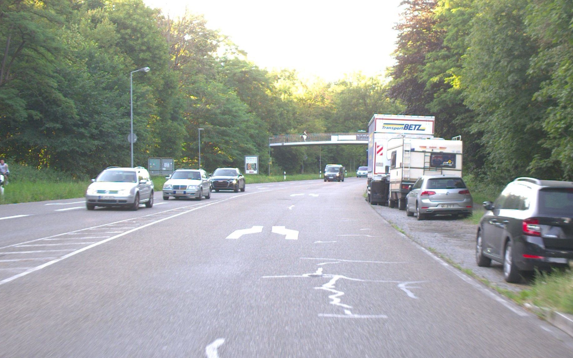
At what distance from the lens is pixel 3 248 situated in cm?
1939

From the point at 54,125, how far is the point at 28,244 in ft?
158

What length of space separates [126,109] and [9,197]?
31.5 meters

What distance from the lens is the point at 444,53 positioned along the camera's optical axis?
188 ft

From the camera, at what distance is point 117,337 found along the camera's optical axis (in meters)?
9.54

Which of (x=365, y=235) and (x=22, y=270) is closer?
(x=22, y=270)

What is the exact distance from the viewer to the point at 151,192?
37041mm

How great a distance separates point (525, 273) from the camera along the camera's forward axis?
14397mm

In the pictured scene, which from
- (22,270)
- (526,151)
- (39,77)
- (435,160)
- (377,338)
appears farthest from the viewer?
(39,77)

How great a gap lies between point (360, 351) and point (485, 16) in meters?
43.1

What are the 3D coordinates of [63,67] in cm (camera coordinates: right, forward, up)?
(-1411, 6754, 702)

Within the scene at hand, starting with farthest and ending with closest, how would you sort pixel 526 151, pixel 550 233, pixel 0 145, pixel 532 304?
1. pixel 0 145
2. pixel 526 151
3. pixel 550 233
4. pixel 532 304

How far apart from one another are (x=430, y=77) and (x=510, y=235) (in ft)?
144

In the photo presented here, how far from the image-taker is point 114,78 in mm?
71474

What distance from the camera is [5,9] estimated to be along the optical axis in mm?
63136

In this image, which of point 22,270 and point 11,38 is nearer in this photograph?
point 22,270

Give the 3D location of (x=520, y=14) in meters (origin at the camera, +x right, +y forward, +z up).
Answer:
(8.85, 40.41, 6.20)

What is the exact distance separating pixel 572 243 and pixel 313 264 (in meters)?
4.47

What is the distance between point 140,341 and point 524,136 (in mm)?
36928

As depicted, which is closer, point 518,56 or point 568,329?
point 568,329

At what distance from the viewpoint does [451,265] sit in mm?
17157

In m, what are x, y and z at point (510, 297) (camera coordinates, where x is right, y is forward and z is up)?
(2.77, 13.20, -1.45)

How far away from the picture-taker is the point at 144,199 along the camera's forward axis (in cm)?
3639
